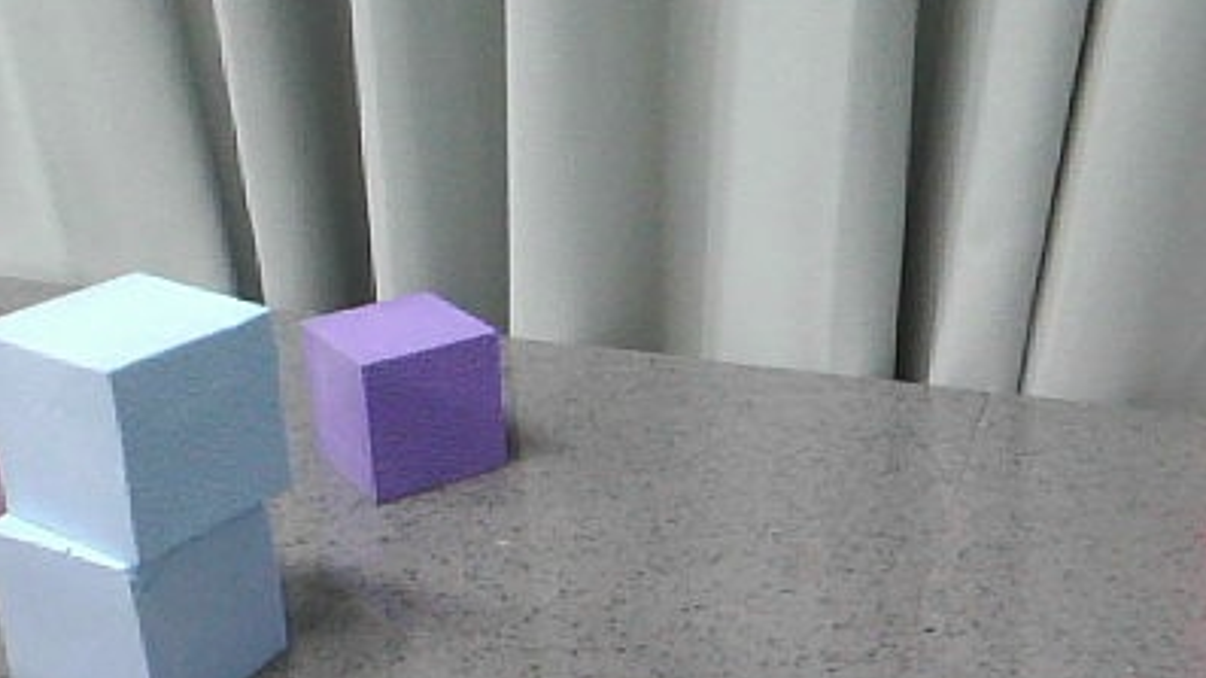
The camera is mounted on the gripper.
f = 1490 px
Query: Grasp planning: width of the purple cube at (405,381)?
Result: 78 millimeters
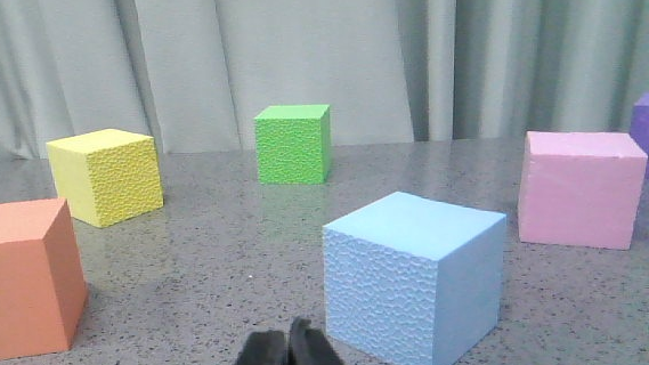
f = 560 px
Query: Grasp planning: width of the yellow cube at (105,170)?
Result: 84 millimeters
